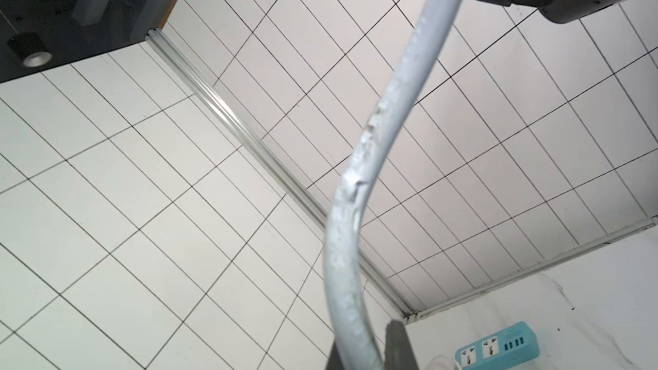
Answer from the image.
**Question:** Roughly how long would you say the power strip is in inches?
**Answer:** It's about 5.5 inches long.

